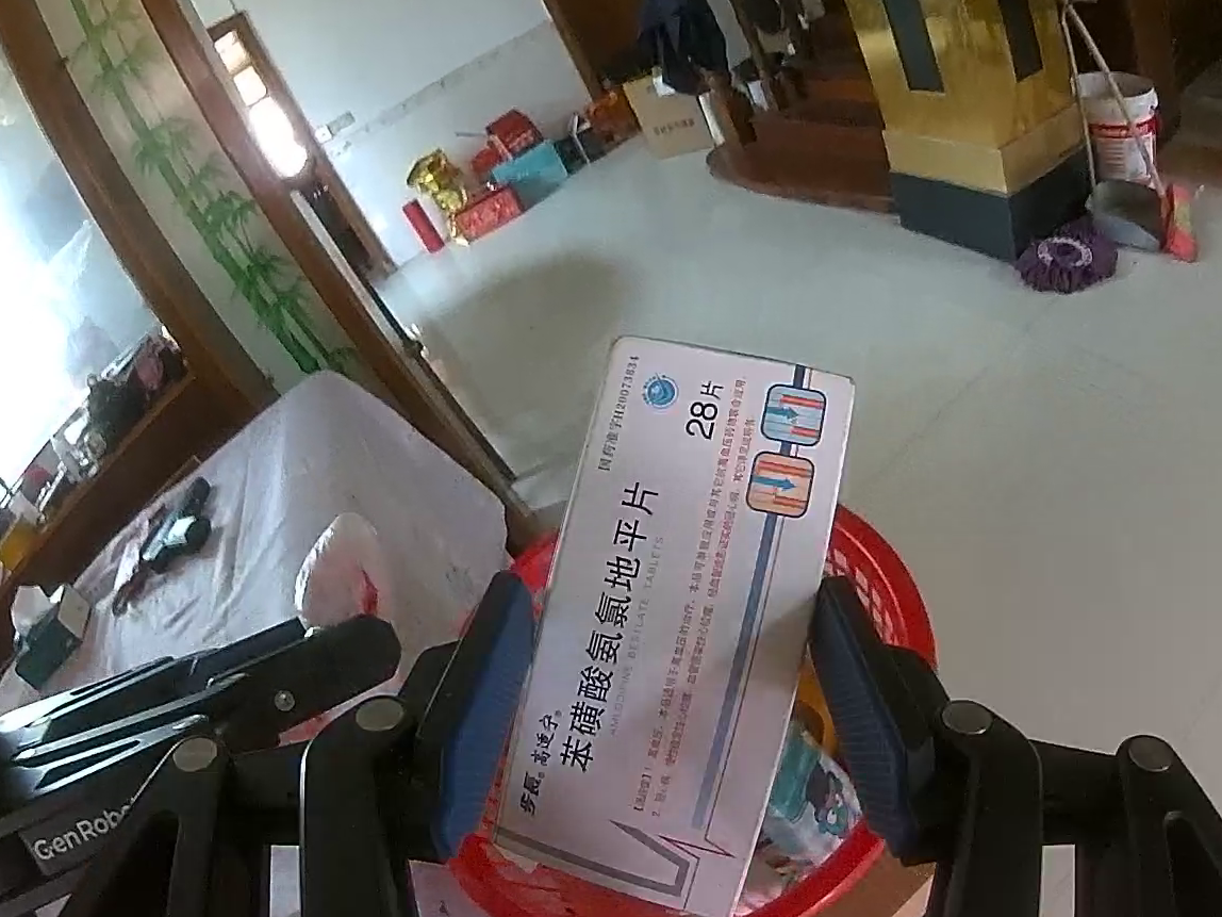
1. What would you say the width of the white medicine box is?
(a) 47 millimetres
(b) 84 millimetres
(a) 47 millimetres
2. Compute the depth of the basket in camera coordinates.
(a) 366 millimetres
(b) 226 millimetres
(b) 226 millimetres
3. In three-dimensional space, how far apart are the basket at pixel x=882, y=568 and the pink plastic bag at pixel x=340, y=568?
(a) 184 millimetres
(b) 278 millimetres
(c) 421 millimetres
(a) 184 millimetres
